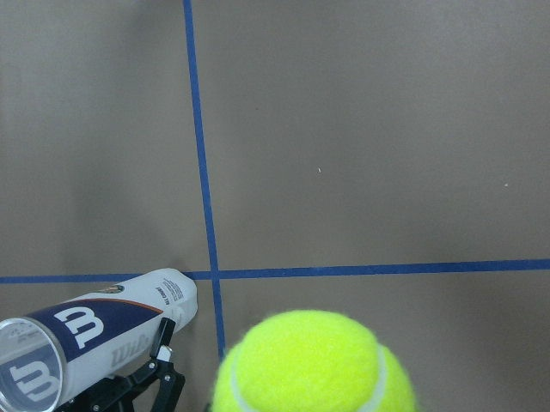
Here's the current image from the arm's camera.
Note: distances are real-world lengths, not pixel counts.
From the spot at pixel (487, 74) to the spot at pixel (406, 161) it is 109 millimeters.
From the spot at pixel (167, 265) to the spot at pixel (122, 393) it is 170 millimeters.
From the spot at pixel (449, 106) to the spot at pixel (131, 154) it is 369 millimeters.
The spot at pixel (18, 378) and the spot at pixel (449, 106) differ in depth, and the closer of them is the spot at pixel (18, 378).
Measured from the camera, the farther of the spot at pixel (487, 74) and the spot at pixel (131, 154) is the spot at pixel (131, 154).
